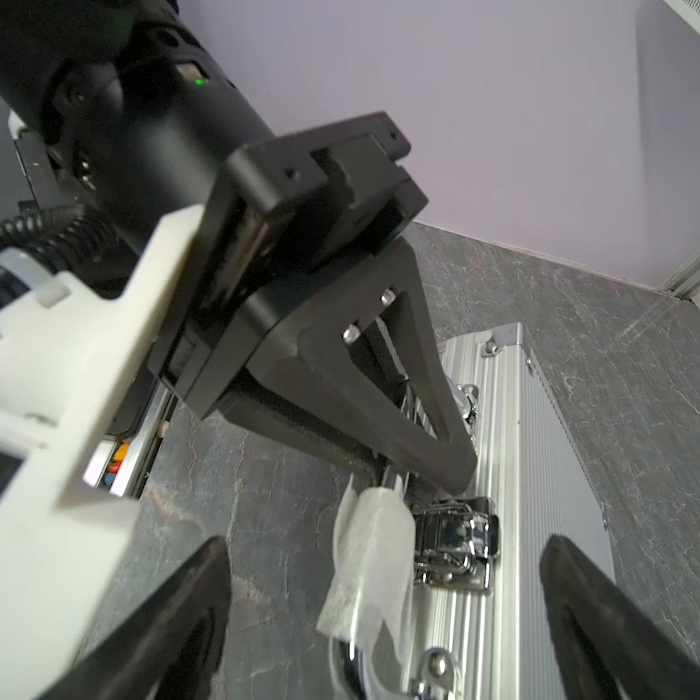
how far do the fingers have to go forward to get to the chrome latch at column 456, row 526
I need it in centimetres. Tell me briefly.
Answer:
About 2.4 cm.
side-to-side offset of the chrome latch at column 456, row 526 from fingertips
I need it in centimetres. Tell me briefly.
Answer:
Roughly 2.2 cm right for the chrome latch at column 456, row 526.
